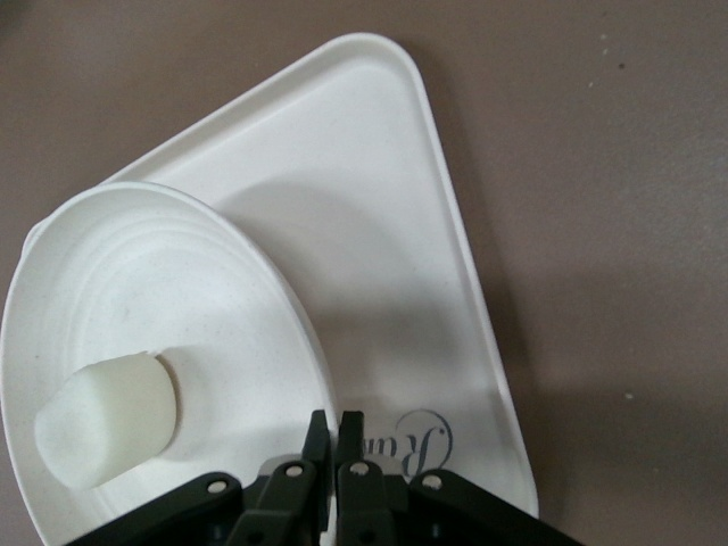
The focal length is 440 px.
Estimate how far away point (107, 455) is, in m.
0.167
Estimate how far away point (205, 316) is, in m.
0.185
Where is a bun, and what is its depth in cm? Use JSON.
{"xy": [109, 420], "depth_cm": 16.8}
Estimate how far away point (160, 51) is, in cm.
25.0
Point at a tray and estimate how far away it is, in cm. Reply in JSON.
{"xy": [377, 226], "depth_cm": 18.8}
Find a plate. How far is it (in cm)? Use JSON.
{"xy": [137, 284], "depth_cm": 19.6}
